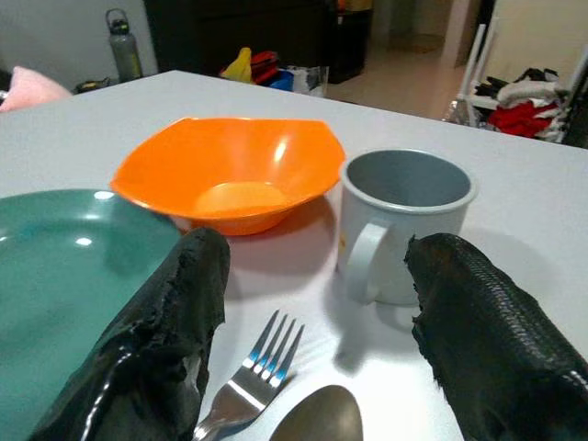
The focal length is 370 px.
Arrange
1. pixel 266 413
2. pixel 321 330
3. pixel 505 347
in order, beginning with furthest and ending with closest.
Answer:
1. pixel 321 330
2. pixel 266 413
3. pixel 505 347

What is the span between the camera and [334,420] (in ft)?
0.573

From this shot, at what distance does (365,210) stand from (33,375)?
203 millimetres

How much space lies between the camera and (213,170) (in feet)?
1.181

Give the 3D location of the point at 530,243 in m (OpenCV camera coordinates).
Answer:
(0.187, 0.022, 0.296)

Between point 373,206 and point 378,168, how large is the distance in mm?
59

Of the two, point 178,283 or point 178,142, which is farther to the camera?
point 178,142

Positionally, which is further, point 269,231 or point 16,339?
point 269,231

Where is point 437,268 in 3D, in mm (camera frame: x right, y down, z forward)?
(33, 12, 85)

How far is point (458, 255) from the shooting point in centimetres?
8.1

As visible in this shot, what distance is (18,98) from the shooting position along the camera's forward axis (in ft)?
2.729

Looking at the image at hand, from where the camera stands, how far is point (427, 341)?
0.088 m

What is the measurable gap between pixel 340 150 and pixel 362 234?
134 mm

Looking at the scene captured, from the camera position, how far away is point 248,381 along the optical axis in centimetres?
19.8

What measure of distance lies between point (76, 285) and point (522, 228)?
348 millimetres

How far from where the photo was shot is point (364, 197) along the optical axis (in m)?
0.208

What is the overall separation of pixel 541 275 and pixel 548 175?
0.173 m

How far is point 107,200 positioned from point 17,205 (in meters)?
0.071

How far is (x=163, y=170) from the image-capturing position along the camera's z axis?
1.073 feet

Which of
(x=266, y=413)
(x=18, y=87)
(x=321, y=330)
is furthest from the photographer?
(x=18, y=87)

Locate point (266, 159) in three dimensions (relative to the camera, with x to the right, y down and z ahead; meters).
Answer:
(-0.028, -0.055, 0.363)

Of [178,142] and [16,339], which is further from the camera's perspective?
[178,142]

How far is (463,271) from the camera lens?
0.077 meters
